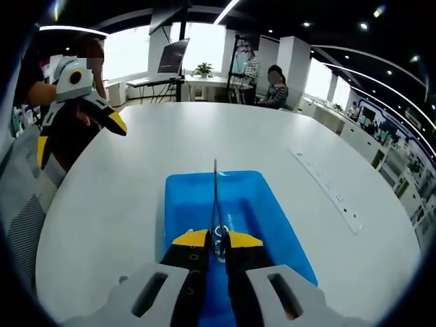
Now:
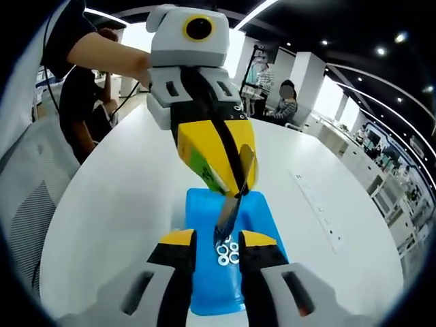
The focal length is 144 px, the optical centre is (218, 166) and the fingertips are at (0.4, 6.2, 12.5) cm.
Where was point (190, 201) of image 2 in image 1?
[172, 189]
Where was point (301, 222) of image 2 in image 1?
[310, 202]
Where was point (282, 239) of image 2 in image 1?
[291, 223]
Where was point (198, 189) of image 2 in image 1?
[180, 175]
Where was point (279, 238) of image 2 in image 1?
[287, 223]
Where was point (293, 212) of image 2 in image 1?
[299, 191]
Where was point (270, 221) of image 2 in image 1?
[274, 203]
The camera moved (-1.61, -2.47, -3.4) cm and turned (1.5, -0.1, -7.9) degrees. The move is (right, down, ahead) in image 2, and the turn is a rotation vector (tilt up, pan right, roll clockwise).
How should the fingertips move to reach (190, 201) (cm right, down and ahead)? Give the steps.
Same point in image 1: (172, 189)
Lens distortion: small
Without the rotation = (172, 189) rotated by (-1.5, 0.1, 7.9) degrees = (169, 186)
Disparity in x = 169 - 190 = -21 px
Pixels from centre = 169 - 218 = -49 px
Depth = (focal length * move right - pixels from centre * move ahead) / disparity = (144 * (-1.61) - (-49) * (-3.4)) / (-21) = (-231.84 - 166.6) / (-21) = -398.44 / (-21) = 19.0 cm
Right of the camera: about -3.9 cm
Down from the camera: about 4.8 cm
From the fingertips = (right, down, depth) - fingertips = (-3.9, 4.8, 19.0) - (0.4, 6.2, 12.5) = (-4.3, -1.4, 6.5) cm
If I closed now, would that point be between the fingertips? no
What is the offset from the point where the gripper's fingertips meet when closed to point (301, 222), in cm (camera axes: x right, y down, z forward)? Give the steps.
Same point in image 1: (310, 202)
Lens distortion: too large to triangulate
Estimated depth: about 25.6 cm
Right of the camera: about 17.8 cm
Down from the camera: about 12.1 cm
From the fingertips = (right, down, depth) - fingertips = (17.8, 12.1, 25.6) - (0.4, 6.2, 12.5) = (17.4, 5.9, 13.1) cm
If I closed now, would that point be between the fingertips? no
